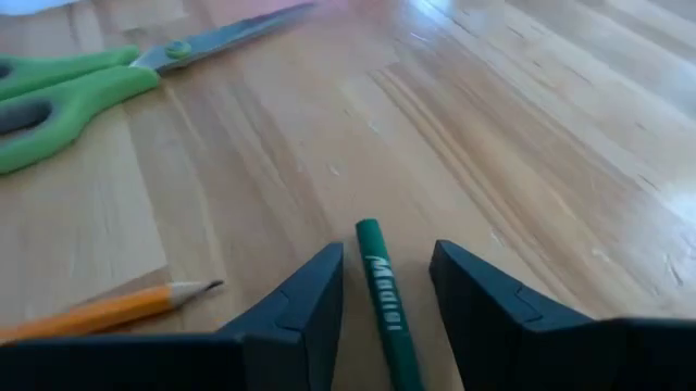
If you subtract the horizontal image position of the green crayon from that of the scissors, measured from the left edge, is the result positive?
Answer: No.
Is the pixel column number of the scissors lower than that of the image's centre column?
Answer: Yes.
